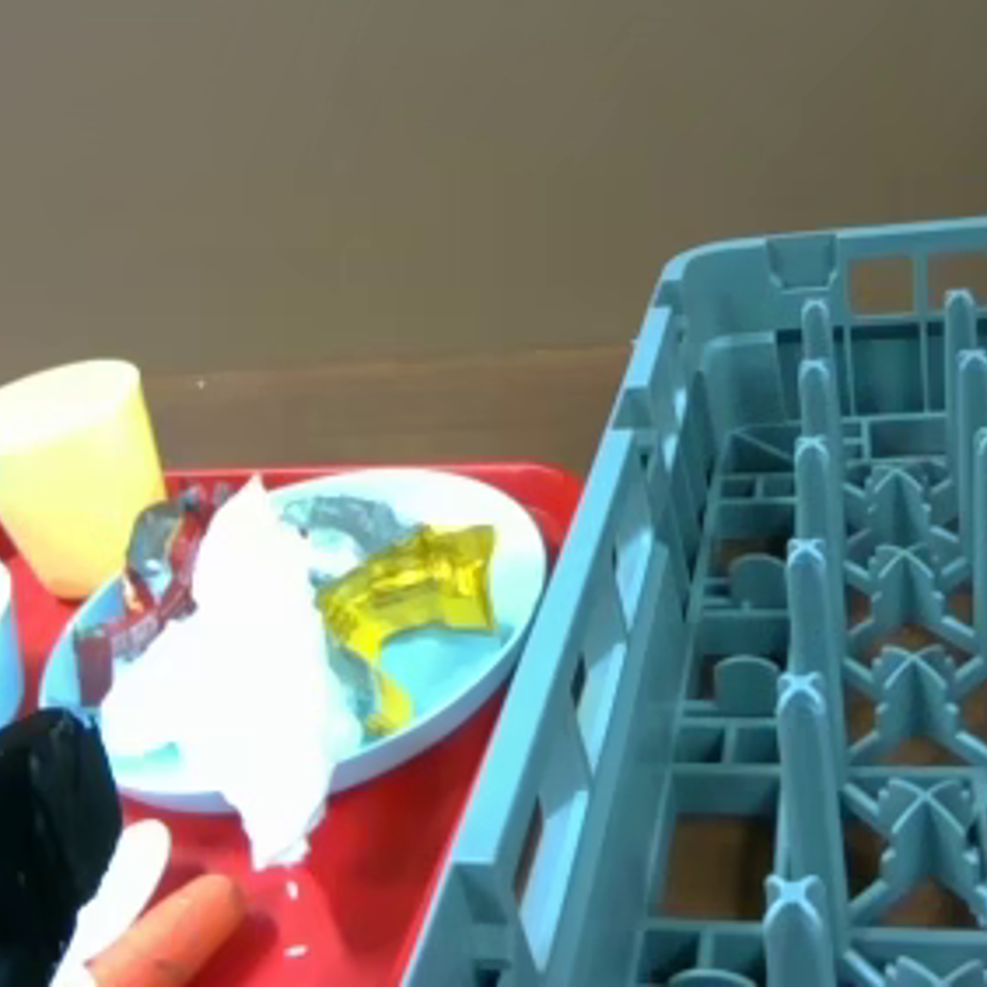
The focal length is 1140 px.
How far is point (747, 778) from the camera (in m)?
0.326
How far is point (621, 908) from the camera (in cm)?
27.0
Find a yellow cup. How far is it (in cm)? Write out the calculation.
Position in the image: (54, 442)
Opposite edges: (1, 517), (148, 422)
Apparent size = sqrt((148 - 1)^2 + (517 - 422)^2) = 175 px
Actual size ≈ 6.7 cm
Depth = focal length * actual size / apparent size = 1140 * 6.7 / 175 = 43.6 cm
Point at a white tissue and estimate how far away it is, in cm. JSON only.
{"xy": [232, 694], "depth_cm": 33.8}
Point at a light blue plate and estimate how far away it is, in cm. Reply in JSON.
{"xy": [449, 666], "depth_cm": 38.6}
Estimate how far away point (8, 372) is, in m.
0.741
